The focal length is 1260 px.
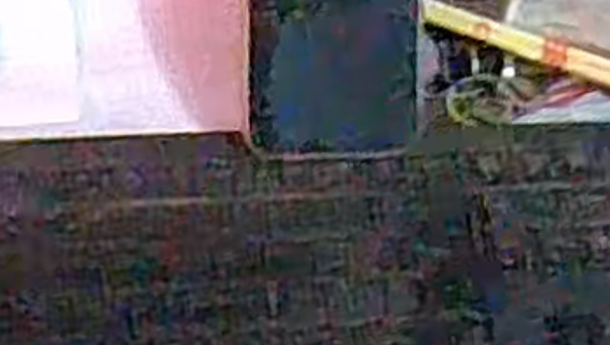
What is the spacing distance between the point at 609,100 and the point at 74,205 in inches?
9.25

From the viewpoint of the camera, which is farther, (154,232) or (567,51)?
(567,51)

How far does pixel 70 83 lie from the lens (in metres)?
0.550

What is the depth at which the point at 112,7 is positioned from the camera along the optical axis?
0.568 metres

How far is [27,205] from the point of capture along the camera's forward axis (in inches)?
19.42

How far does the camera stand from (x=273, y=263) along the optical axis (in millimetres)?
496

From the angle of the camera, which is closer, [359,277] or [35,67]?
[359,277]

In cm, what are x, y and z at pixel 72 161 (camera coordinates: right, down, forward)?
(-9.3, -0.4, 50.8)

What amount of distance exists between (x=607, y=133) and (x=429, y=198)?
0.091m

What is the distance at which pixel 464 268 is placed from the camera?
494mm

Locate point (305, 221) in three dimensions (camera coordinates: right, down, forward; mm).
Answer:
(0, 19, 505)

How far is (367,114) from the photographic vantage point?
0.519m

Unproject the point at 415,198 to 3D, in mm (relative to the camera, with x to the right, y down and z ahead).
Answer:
(44, 11, 509)

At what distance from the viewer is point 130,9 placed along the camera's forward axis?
0.570 m

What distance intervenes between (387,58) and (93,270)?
14.5 centimetres

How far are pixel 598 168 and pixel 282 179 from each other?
0.134 meters

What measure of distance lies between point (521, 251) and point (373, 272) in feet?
0.202

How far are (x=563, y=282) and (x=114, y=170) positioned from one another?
0.184 m

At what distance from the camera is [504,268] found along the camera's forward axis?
1.634 ft

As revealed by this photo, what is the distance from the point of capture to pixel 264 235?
1.646ft

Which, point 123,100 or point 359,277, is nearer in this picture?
point 359,277
